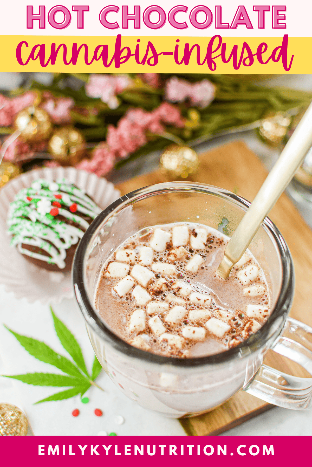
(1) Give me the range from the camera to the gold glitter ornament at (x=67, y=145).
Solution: Approximately 41.2 centimetres.
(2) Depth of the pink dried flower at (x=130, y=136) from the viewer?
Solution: The depth is 39.8 centimetres.
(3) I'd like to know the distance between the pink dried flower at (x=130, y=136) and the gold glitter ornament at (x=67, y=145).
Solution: The distance is about 4.6 centimetres.
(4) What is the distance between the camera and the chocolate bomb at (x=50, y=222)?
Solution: 35.3 centimetres.
